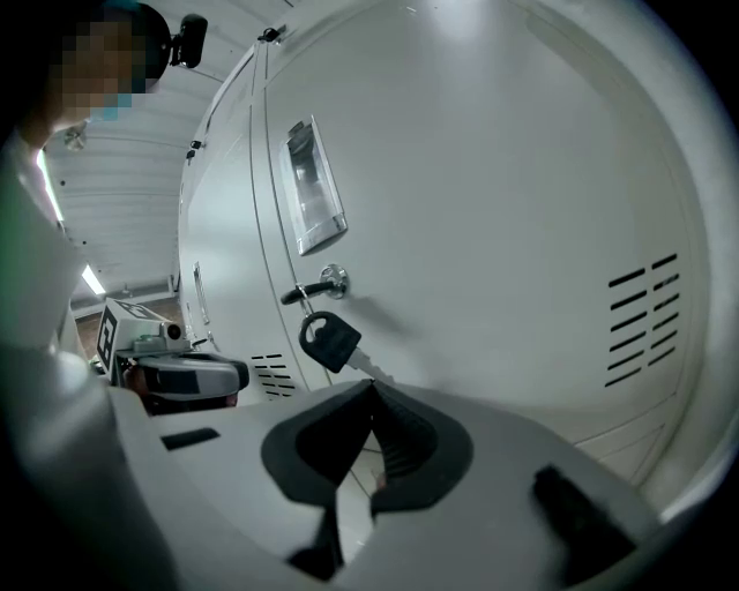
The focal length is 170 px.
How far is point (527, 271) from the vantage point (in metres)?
0.054

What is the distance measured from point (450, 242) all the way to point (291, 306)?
0.374 ft

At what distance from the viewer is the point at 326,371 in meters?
0.119

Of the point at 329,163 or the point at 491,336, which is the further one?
the point at 329,163

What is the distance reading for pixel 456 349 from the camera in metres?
0.072

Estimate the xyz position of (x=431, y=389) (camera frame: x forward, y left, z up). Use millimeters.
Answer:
(79, -31, -47)

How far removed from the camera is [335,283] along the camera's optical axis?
9.9 cm

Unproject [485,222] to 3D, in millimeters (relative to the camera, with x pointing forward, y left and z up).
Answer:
(60, -47, 30)

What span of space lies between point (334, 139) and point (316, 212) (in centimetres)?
5.2

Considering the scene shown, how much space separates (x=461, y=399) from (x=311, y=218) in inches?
5.32

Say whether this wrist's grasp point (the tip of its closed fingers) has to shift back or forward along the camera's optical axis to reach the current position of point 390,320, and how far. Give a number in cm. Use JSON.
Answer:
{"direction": "back", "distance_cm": 2.1}

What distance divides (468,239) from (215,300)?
296 mm

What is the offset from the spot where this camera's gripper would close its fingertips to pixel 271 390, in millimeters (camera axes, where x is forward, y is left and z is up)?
(57, 100, -52)

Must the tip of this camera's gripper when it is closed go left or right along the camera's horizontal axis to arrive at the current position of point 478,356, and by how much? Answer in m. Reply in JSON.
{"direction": "right", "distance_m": 0.055}

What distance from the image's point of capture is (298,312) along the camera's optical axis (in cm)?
12.3

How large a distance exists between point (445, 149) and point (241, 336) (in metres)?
0.245

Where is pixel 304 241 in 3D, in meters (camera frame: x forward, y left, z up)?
(0.109, 0.043, 0.036)

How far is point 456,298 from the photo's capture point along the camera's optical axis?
7.0 cm

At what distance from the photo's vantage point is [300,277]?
113 mm

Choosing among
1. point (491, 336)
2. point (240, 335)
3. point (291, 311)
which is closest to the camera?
point (491, 336)

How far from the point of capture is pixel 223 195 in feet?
0.542

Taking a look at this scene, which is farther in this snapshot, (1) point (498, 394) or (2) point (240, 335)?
(2) point (240, 335)

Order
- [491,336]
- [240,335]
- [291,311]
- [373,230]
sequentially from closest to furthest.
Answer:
[491,336]
[373,230]
[291,311]
[240,335]

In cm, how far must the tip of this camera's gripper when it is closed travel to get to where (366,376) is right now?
1.0

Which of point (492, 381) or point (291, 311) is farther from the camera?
point (291, 311)

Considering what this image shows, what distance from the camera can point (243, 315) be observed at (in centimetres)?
16.8

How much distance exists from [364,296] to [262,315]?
0.377 feet
